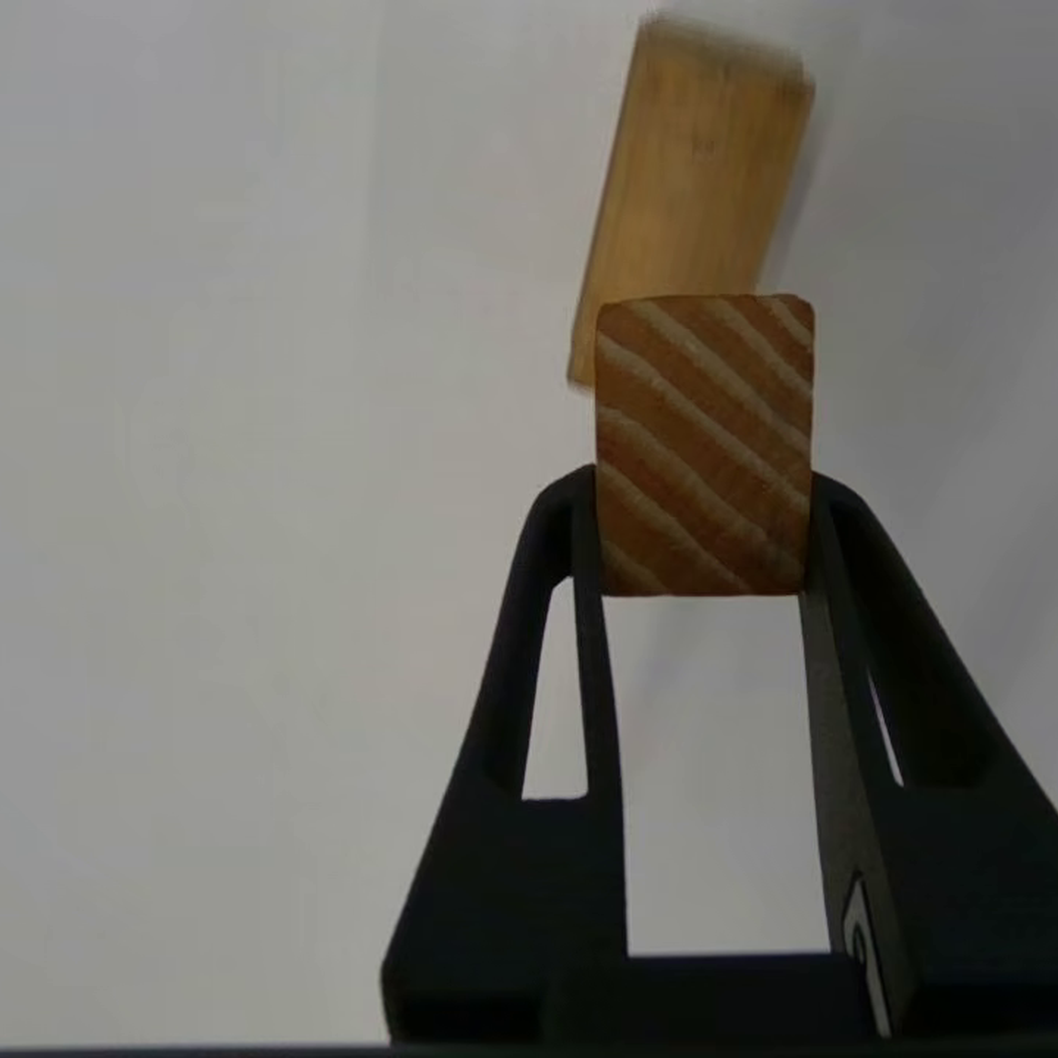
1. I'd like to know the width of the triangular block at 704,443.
24 millimetres.
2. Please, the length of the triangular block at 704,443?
35 millimetres.
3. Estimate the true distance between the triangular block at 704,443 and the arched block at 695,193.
66 millimetres.
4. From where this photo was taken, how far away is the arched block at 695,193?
156 millimetres.
